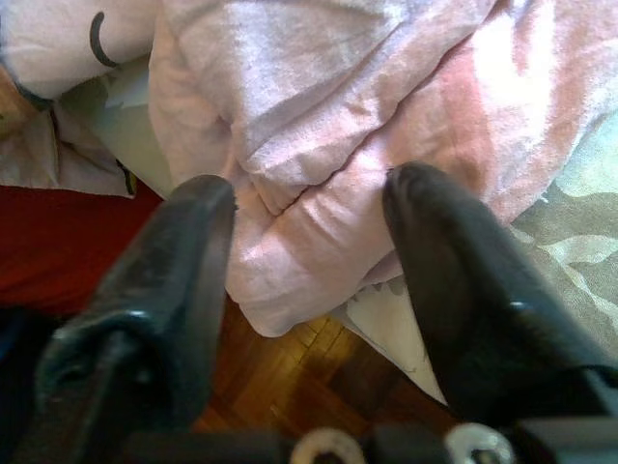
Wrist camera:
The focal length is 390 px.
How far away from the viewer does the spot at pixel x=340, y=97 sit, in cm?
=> It's 10 cm away.
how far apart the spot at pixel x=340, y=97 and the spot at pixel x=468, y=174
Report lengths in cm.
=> The distance is about 4 cm.
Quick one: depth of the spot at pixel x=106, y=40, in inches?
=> Estimated at 6 in.
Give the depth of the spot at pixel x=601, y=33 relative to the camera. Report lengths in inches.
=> Somewhere near 3 in.
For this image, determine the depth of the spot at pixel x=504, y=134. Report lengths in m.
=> About 0.09 m from the camera.
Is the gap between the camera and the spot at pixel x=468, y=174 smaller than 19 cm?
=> yes
